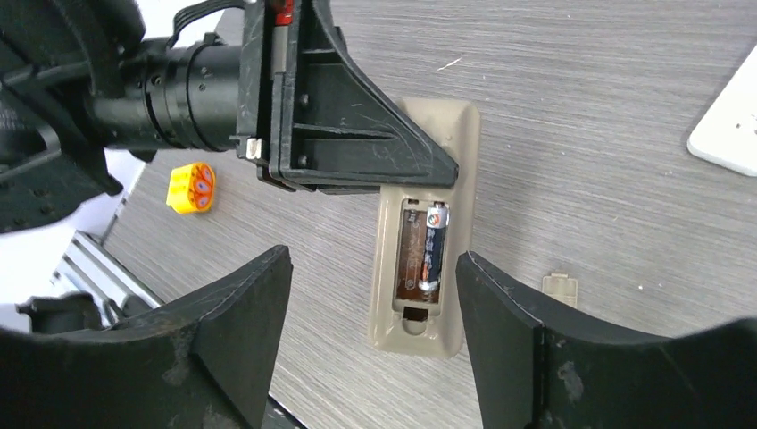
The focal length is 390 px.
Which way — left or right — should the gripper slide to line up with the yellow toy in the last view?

left

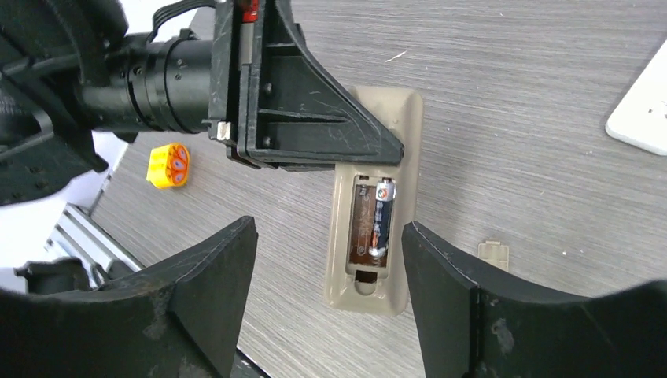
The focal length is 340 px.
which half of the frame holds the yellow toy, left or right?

left

